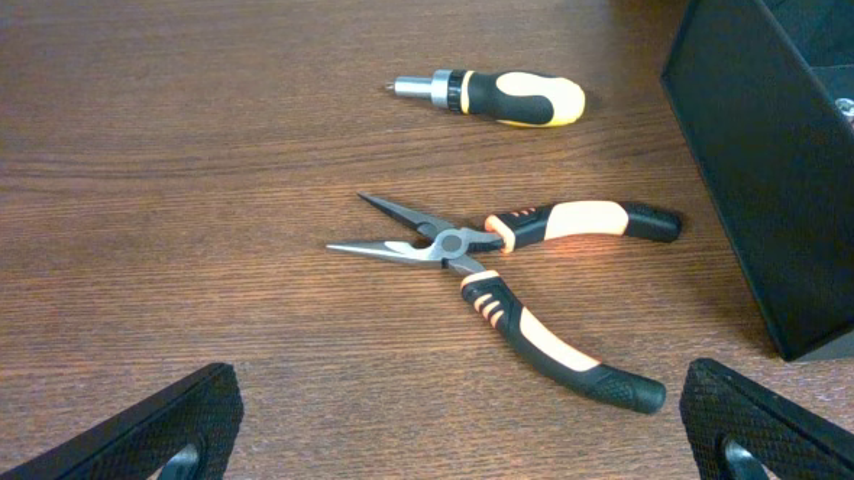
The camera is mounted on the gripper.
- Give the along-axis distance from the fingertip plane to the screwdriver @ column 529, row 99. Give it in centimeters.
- Counting only the direction the gripper points, the screwdriver @ column 529, row 99 is ahead of the jaw tips by 18.3 centimeters.
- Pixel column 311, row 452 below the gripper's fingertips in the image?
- Yes.
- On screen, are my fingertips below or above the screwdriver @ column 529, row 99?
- In the photo, the fingertips are below the screwdriver @ column 529, row 99.
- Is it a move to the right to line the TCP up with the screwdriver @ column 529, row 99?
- yes
